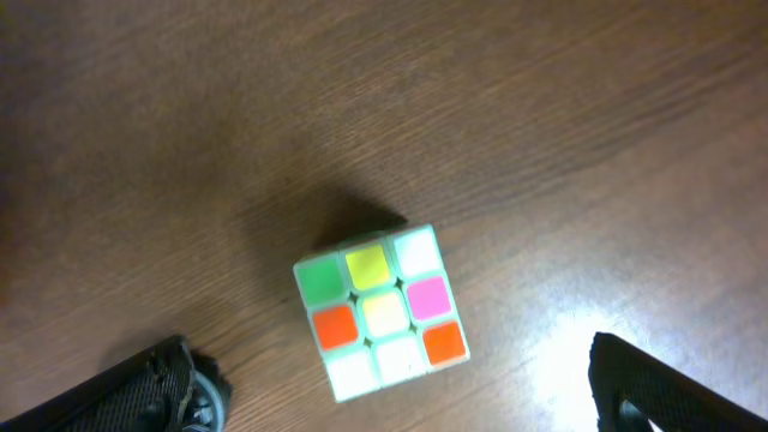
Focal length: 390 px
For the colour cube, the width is 5.5 centimetres.
